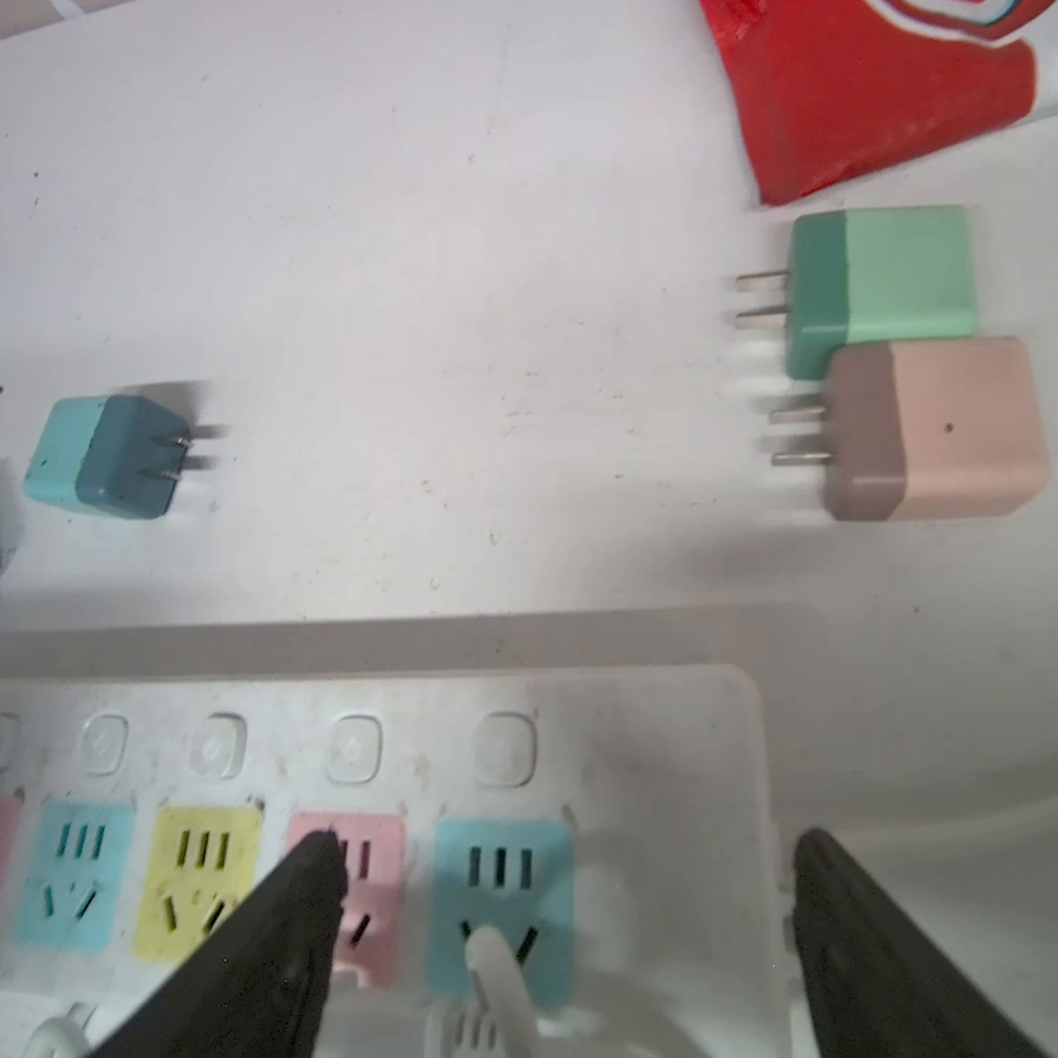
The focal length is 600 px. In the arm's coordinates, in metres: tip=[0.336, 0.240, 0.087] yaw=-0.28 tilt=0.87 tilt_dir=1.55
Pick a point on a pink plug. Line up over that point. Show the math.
Pink plug: pixel (932, 428)
Spot straight below the gripper: (617, 828)
Error right in the image ~ 0.082 m
Error up in the image ~ 0.084 m
Image right, in the arm's axes = (cos(yaw), sin(yaw)) = (cos(-0.28), sin(-0.28)) = (0.961, -0.276)
Image up, in the arm's axes = (-sin(yaw), cos(yaw)) = (0.276, 0.961)
Move = error right * image right + error up * image up = 0.082 * (0.961, -0.276) + 0.084 * (0.276, 0.961) = (0.102, 0.058) m
Goal = tip + move = (0.336, 0.240) + (0.102, 0.058) = (0.438, 0.298) m
Length of the move = sqrt(0.102**2 + 0.058**2) = 0.117 m
Already lined up (within 0.02 m)? 0.117 >= 0.02, so no
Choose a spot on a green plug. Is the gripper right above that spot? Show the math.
Green plug: pixel (881, 281)
Spot straight below the gripper: (617, 828)
Error right in the image ~ 0.077 m
Error up in the image ~ 0.126 m
Image right, in the arm's axes = (cos(yaw), sin(yaw)) = (cos(-0.28), sin(-0.28)) = (0.961, -0.276)
Image up, in the arm's axes = (-sin(yaw), cos(yaw)) = (0.276, 0.961)
Move = error right * image right + error up * image up = 0.077 * (0.961, -0.276) + 0.126 * (0.276, 0.961) = (0.109, 0.100) m
Goal = tip + move = (0.336, 0.240) + (0.109, 0.100) = (0.445, 0.340) m
Length of the move = sqrt(0.109**2 + 0.100**2) = 0.148 m
Lined up (within 0.02 m)? 0.148 >= 0.02, so no
